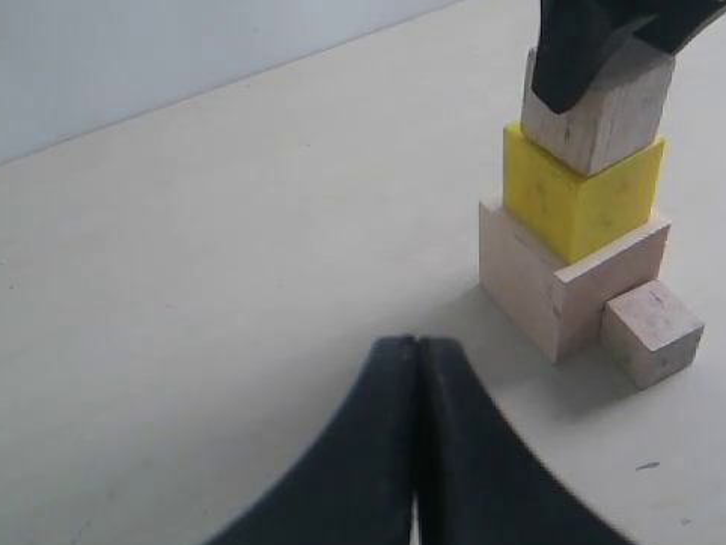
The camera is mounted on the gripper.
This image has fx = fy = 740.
To reach the yellow cube near (x=577, y=213), which vertical direction in the picture must the tiny wood cube near (x=651, y=333) travel?
Up
Would the tiny wood cube near (x=651, y=333) be too wide to fit between fingers spread 0.1 metres apart?
No
In the image, going from the large pale wood cube near (x=555, y=297) to the yellow cube near (x=577, y=213), is the direction up or down?
Up
